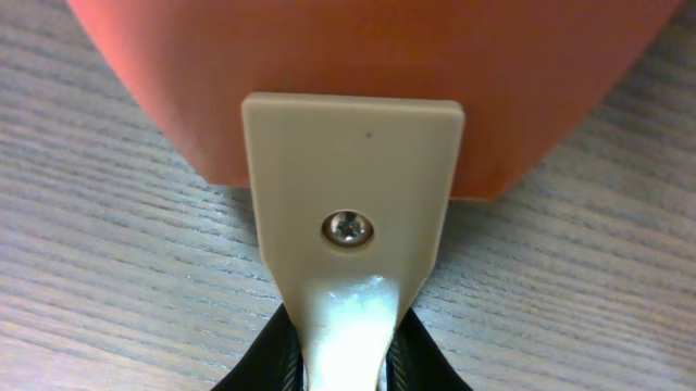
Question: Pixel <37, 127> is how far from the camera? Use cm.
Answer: 7.5 centimeters

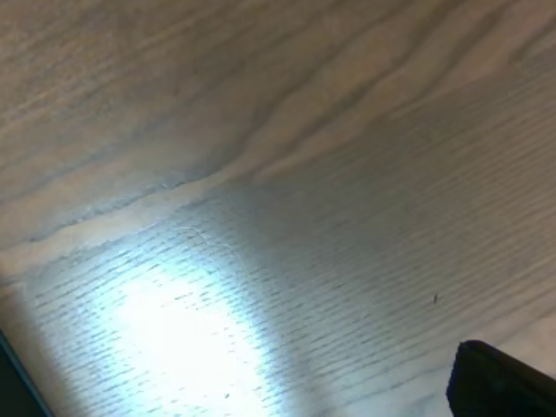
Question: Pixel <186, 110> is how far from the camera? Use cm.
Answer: 25.2 centimeters

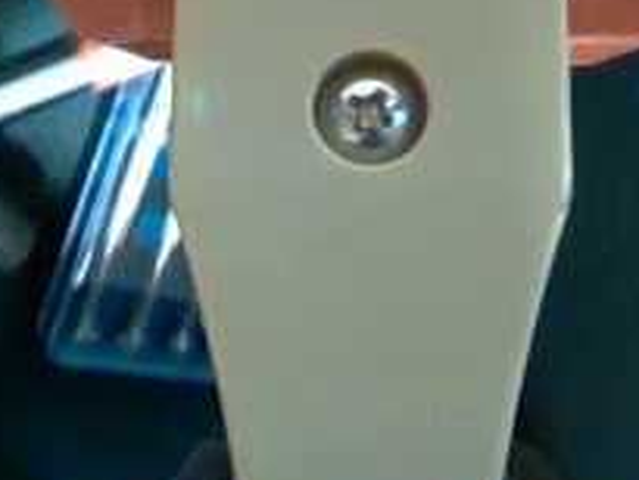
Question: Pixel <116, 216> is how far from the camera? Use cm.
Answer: 19.4 centimeters

